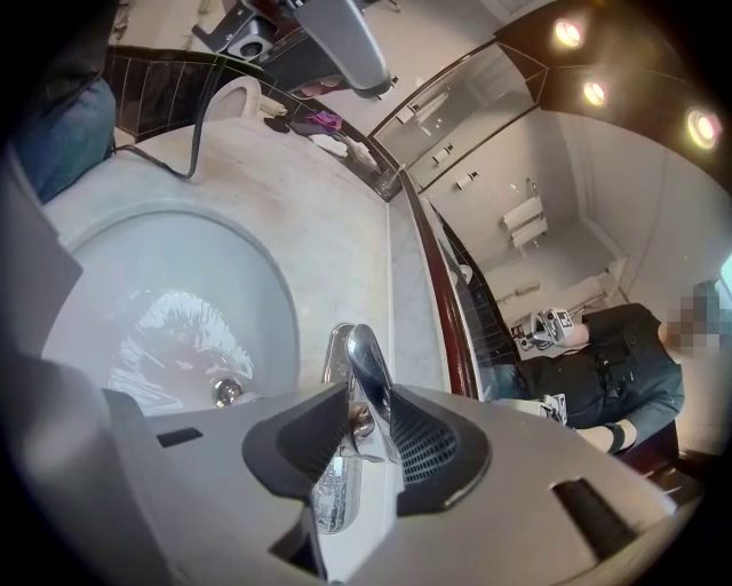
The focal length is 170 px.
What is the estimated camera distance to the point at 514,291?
4.354ft

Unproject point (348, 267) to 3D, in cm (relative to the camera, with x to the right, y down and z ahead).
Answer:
(-3.8, -5.6, 33.1)

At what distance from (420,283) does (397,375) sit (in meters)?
0.17

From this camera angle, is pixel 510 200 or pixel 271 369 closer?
pixel 271 369

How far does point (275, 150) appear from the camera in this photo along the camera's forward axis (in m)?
0.34

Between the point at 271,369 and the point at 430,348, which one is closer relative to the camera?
the point at 271,369

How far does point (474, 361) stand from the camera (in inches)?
7.60

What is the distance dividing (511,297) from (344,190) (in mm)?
1675

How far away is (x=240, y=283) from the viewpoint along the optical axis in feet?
0.62

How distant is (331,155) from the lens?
1.895 feet

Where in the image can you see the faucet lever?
[363,364]

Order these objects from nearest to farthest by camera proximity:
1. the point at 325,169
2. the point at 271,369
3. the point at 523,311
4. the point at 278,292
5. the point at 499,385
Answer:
the point at 271,369, the point at 278,292, the point at 325,169, the point at 499,385, the point at 523,311

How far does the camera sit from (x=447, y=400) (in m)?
0.07

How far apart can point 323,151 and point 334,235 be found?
19.11 inches

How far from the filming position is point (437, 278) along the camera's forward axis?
291mm

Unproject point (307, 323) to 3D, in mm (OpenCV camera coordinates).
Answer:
(-81, 36, 222)

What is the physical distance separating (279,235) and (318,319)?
15.3 centimetres

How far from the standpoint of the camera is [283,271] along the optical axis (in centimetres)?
23.2
